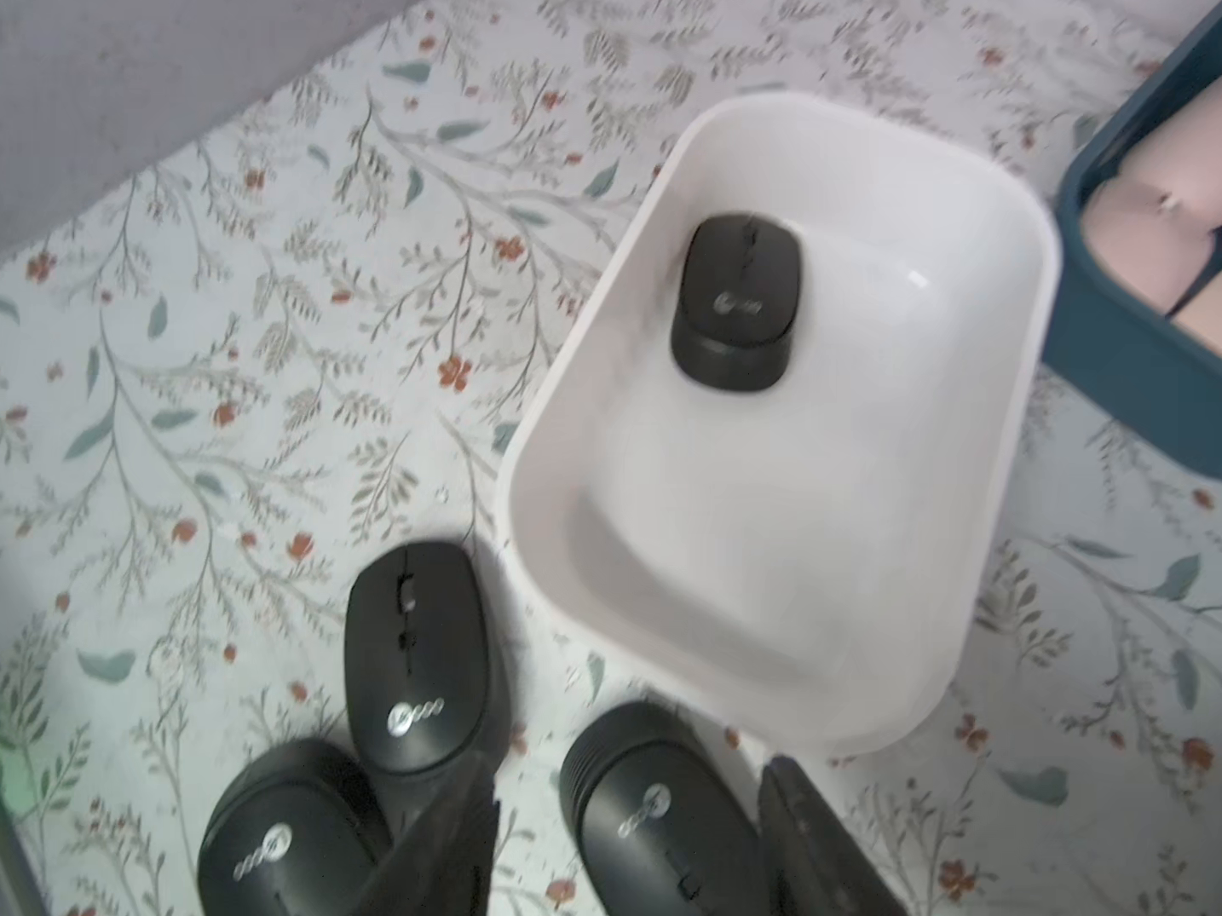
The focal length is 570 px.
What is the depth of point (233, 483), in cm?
27.7
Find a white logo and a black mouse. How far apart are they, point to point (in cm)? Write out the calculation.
White logo: pixel (278, 841), depth ≈ 20.1 cm
Black mouse: pixel (425, 684), depth ≈ 21.7 cm
Offset across the image ≈ 6.6 cm
Depth offset = 21.7 - 20.1 = 1.6 cm
Distance = sqrt(offset across the image^2 + depth offset^2) = sqrt(6.6^2 + 1.6^2) = 6.8 cm
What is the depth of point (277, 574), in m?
0.262
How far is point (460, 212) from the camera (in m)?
0.329
